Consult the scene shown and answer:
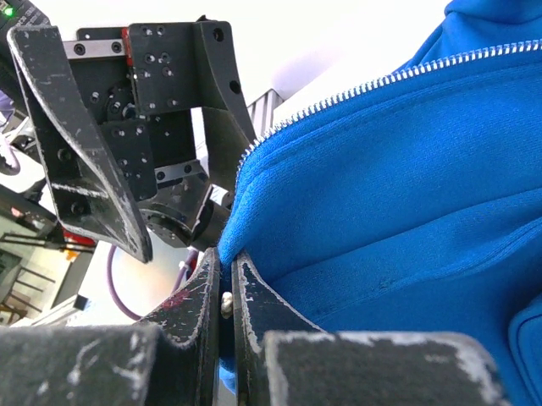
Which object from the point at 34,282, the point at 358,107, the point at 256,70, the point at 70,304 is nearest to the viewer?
the point at 358,107

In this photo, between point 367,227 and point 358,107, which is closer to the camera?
point 358,107

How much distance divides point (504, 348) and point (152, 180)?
211 mm

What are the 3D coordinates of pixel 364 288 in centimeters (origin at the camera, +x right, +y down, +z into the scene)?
(4.1, 3.7, 16.5)

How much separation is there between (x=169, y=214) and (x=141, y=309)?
29.2 cm

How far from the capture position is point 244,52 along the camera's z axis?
0.610m

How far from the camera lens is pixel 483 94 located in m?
0.143

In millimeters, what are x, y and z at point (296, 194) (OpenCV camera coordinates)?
(10, -3, 142)

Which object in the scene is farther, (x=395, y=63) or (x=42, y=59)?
(x=395, y=63)

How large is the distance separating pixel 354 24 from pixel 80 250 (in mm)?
3498

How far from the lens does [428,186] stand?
0.154 meters

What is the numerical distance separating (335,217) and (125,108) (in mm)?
144

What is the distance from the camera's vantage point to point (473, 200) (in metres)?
0.161

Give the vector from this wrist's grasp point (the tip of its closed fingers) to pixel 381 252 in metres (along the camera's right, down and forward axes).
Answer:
(0.066, 0.000, 0.018)

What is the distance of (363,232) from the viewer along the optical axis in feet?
0.533

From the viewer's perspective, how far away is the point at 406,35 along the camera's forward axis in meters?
0.467

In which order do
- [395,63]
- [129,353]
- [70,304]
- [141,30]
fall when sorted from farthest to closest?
[70,304], [395,63], [141,30], [129,353]

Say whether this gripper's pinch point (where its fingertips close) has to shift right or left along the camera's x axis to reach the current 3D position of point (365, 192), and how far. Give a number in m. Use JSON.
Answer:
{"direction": "right", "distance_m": 0.055}

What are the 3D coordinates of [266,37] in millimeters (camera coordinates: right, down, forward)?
(-8, -263, 584)

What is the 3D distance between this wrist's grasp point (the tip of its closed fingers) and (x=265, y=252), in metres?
0.015

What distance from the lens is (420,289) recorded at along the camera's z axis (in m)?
0.168

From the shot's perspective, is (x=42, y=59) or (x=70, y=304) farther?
(x=70, y=304)

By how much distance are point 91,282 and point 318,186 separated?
0.806 meters

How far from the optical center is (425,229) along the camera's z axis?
165 mm

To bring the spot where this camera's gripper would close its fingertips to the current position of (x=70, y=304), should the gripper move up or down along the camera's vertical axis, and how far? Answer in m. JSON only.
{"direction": "down", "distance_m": 0.193}

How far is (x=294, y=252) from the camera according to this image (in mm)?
159

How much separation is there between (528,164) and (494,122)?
2.4 centimetres
